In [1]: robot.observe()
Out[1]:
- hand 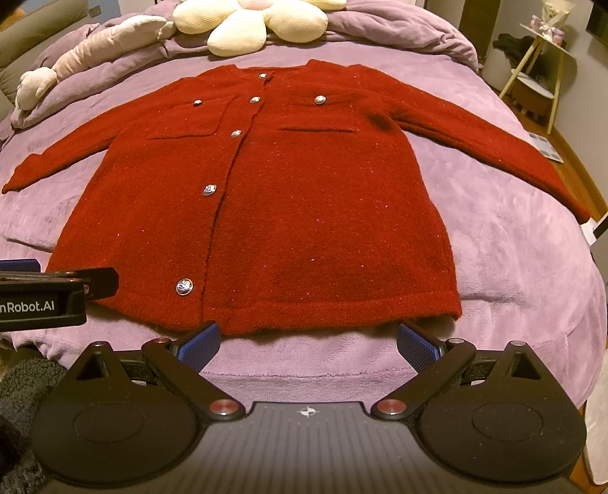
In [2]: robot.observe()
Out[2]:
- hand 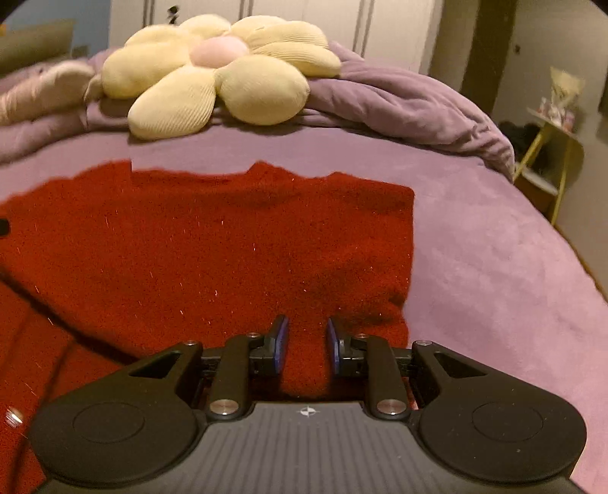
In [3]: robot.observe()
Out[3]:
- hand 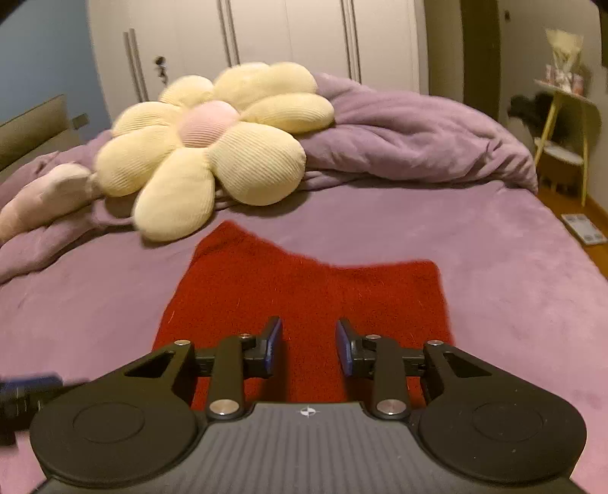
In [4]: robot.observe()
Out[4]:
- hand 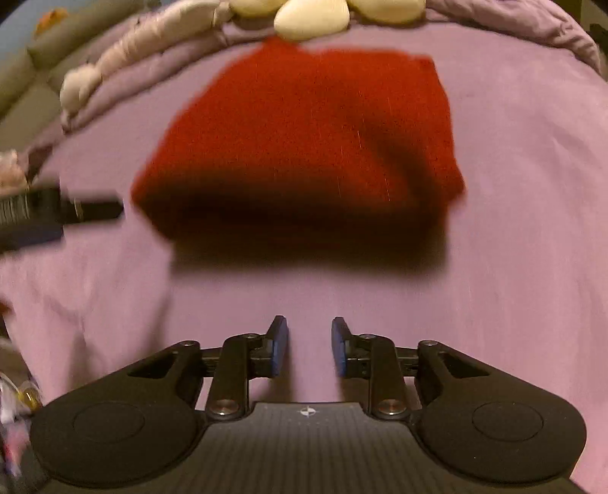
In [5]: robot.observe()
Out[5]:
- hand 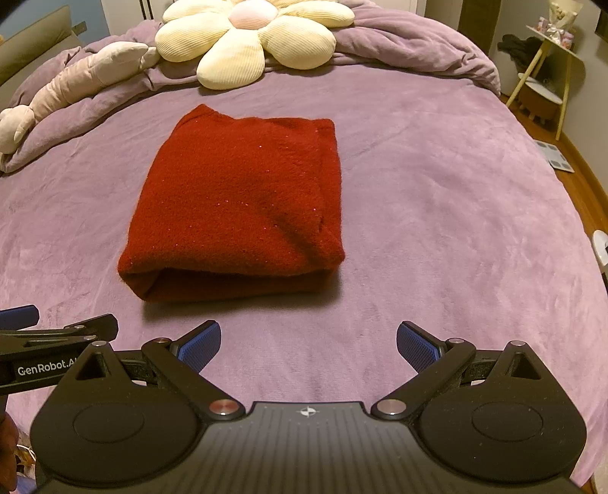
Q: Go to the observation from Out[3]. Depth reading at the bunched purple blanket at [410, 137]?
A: The photo places the bunched purple blanket at [410, 137] at a depth of 452 mm.
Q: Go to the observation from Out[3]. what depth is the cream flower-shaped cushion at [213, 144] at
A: The photo places the cream flower-shaped cushion at [213, 144] at a depth of 493 mm.
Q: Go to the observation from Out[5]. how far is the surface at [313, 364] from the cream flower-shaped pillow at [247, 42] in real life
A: The distance from the cream flower-shaped pillow at [247, 42] to the surface at [313, 364] is 694 mm.
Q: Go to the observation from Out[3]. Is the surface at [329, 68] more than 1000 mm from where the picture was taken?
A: Yes.
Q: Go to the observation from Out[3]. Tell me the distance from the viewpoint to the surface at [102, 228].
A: The estimated depth of the surface at [102, 228] from the camera is 519 mm.
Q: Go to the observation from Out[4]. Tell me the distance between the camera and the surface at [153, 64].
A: The surface at [153, 64] sits 549 mm from the camera.
